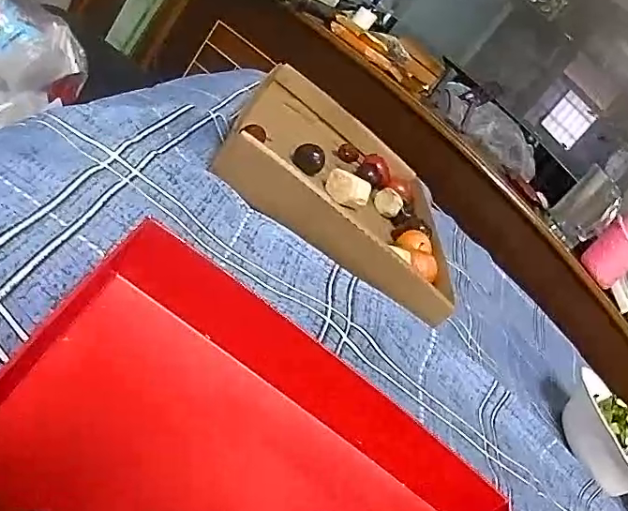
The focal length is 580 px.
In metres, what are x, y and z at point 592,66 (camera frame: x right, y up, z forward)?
(0.561, 0.390, 1.002)

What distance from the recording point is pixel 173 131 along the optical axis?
0.373 metres

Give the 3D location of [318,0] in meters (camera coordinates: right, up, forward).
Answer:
(0.031, 0.487, 1.026)

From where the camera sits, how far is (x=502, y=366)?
521mm

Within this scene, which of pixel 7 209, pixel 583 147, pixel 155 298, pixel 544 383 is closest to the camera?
pixel 7 209

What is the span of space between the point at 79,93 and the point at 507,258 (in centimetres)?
74.6

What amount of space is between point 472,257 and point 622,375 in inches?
19.07

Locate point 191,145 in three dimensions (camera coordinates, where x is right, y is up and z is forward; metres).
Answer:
(-0.078, 0.075, 0.376)

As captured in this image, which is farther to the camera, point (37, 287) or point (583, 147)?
point (583, 147)

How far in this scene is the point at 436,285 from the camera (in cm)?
44.8

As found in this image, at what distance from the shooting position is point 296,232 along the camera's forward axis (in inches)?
15.11

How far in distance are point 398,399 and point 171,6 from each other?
3.497ft

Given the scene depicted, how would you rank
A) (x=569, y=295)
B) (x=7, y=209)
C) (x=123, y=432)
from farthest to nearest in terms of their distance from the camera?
(x=569, y=295), (x=7, y=209), (x=123, y=432)

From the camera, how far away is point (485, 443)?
0.379 metres

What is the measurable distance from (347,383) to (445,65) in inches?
39.49

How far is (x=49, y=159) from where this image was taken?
0.265 m

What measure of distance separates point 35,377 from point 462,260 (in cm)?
56.4

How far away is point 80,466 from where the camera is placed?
15.8 cm

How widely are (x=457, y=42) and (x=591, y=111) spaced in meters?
0.294

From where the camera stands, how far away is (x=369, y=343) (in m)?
0.351

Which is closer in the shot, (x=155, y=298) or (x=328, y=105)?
(x=155, y=298)

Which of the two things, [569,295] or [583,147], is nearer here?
[569,295]

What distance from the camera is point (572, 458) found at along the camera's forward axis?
1.578 feet
